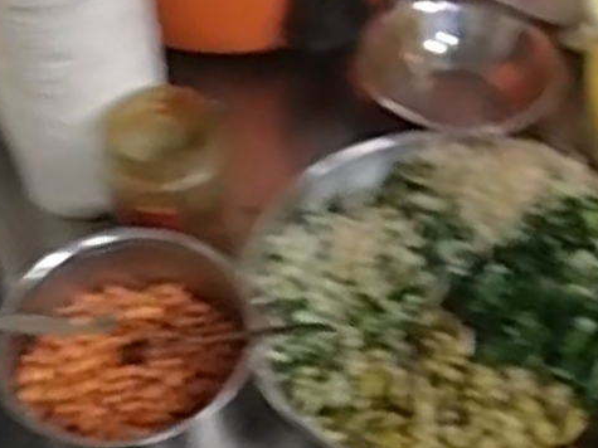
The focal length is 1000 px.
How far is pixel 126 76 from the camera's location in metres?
0.72

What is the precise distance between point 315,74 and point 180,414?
0.38 metres

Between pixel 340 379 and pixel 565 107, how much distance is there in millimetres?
365

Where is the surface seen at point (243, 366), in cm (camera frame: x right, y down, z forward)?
(-3.5, 8.9, 61.9)

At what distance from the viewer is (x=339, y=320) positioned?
68.6 centimetres

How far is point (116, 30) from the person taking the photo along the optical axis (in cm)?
69.0

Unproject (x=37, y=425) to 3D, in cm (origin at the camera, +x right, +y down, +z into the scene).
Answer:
(-14.7, 11.4, 55.7)

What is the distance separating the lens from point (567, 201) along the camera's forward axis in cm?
69.4

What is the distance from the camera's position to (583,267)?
65.4 cm

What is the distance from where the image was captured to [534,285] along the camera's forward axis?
645mm

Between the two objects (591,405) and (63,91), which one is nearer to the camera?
(591,405)

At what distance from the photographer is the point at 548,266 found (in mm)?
647

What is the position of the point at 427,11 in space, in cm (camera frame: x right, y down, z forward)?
(11.0, -18.2, 86.3)

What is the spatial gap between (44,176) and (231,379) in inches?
9.59

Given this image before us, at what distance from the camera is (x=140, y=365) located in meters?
0.63

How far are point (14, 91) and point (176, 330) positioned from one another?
0.21 metres

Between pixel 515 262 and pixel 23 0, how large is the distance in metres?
0.36

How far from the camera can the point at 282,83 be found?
2.879 ft

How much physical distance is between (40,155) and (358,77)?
0.870ft
